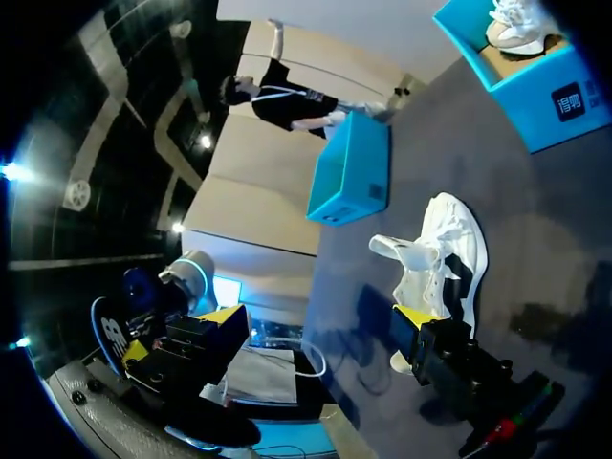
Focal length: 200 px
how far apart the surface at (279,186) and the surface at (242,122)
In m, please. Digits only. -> 0.97
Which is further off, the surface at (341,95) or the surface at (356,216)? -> surface at (341,95)
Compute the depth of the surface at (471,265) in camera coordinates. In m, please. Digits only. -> 0.22
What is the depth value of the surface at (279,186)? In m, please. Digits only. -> 2.21
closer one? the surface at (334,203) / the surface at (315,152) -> surface at (334,203)
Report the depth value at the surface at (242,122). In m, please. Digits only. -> 2.05
